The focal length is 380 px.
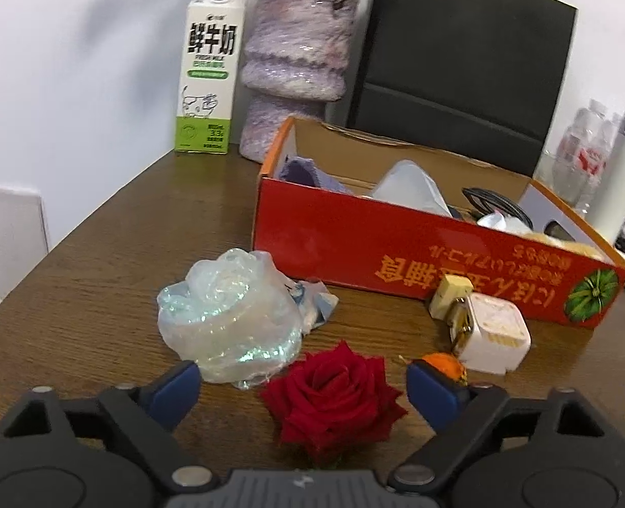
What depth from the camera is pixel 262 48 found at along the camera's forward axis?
0.40 m

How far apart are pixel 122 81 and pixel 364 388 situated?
0.61 meters

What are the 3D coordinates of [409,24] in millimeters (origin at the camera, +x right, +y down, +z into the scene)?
(116, -275, 385)

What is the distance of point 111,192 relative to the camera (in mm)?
631

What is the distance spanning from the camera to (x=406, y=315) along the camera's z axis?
26.0 cm

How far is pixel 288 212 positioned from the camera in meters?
0.24

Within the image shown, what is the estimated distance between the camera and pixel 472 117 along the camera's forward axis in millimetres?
430

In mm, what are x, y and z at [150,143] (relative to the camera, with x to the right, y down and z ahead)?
(-272, -188, 583)

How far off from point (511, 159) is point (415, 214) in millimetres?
304

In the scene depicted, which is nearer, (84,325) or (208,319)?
(208,319)

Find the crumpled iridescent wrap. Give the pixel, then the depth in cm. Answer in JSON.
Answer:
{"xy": [232, 318], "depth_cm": 15.5}

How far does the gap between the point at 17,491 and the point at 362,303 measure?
238 mm

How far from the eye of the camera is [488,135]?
0.44m

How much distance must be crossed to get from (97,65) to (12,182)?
0.34 meters

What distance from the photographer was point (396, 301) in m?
0.27

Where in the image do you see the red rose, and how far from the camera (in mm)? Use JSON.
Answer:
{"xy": [334, 402], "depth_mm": 149}

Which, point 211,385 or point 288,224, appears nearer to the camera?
point 211,385

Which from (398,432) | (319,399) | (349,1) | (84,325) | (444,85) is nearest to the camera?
(319,399)

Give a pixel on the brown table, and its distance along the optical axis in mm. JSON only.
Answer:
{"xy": [69, 297], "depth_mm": 210}

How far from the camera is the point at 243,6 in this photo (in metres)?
0.40
